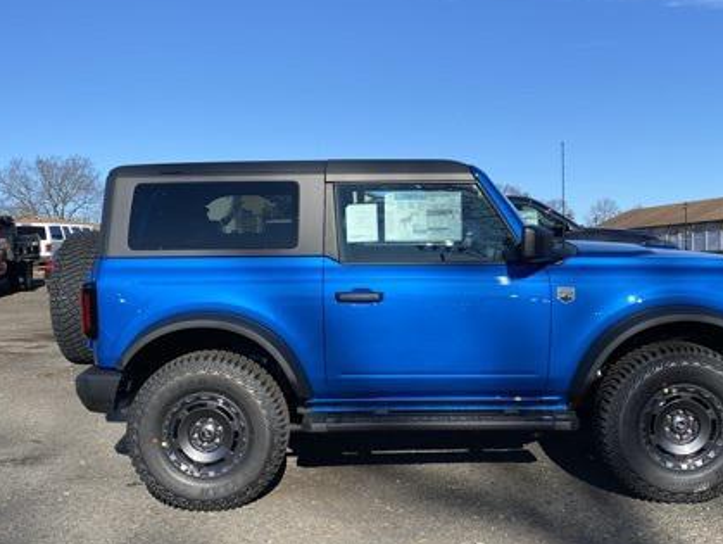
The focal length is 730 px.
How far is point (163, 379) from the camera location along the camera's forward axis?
407cm

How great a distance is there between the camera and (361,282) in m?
4.08

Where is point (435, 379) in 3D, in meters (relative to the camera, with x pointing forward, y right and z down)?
(4.13, 0.42, 0.61)

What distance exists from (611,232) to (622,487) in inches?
203

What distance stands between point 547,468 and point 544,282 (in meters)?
1.30

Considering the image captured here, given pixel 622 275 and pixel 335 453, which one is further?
pixel 335 453

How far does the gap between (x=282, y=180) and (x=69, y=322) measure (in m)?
1.68

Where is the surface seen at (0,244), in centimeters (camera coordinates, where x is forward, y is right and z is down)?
(1909, -942, -72)

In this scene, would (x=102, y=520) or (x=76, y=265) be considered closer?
(x=102, y=520)

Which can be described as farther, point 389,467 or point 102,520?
point 389,467

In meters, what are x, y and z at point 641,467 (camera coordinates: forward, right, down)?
(4.01, 1.55, 1.08)

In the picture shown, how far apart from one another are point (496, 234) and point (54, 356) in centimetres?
689

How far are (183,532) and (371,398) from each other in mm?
1238

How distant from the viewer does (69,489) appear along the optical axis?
4.45 m

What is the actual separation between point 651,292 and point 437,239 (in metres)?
1.24

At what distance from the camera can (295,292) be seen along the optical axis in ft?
13.4

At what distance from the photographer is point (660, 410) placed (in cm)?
405

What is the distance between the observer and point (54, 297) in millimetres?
4763

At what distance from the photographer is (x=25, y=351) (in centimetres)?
959

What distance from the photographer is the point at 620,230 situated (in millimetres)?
8916

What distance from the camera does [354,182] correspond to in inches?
168
